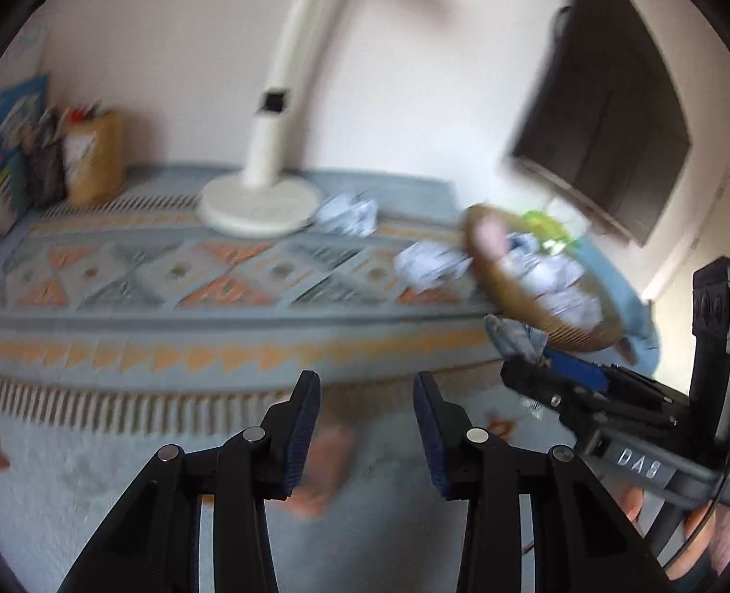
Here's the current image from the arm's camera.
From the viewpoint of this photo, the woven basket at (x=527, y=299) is 25 centimeters away.
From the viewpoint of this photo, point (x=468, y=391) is 22 centimeters away.
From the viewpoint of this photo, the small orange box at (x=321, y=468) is 15 centimeters away.
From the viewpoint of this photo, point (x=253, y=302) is 22 centimeters away.
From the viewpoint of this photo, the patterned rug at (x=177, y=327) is 18 centimeters away.
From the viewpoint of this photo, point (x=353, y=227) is 31 centimeters away.
